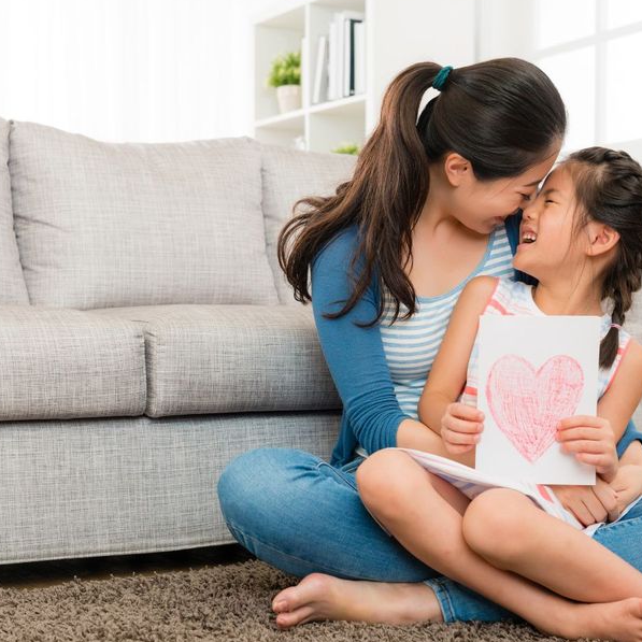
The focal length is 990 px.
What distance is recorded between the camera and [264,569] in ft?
5.00

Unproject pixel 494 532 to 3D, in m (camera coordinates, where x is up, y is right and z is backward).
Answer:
(-0.24, 0.19, -1.10)

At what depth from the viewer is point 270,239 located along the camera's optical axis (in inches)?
92.6

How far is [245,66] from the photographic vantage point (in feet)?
14.4

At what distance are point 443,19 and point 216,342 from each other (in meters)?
2.19

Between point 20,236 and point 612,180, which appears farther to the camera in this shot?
point 20,236

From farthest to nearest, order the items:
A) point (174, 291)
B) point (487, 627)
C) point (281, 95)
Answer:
point (281, 95) → point (174, 291) → point (487, 627)

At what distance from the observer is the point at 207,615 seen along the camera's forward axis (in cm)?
124

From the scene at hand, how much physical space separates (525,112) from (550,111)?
0.12 feet

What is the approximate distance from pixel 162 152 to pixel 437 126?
1.08 metres

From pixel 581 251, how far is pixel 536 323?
18 cm

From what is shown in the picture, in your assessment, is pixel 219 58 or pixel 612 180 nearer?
pixel 612 180

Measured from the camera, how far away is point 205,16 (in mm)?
4327

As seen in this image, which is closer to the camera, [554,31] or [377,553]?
[377,553]

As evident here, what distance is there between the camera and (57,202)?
2123 mm

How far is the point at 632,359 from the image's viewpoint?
135 centimetres

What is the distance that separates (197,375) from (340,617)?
53cm

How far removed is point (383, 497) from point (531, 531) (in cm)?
18

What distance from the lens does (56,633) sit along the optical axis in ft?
3.82

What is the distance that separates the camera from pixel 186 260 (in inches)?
84.7

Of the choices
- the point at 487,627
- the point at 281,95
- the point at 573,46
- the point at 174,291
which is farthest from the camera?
the point at 281,95

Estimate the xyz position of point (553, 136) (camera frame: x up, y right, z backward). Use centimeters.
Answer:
(25, 31, -133)

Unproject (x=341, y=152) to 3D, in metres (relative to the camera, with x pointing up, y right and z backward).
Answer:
(0.63, 0.08, -3.71)
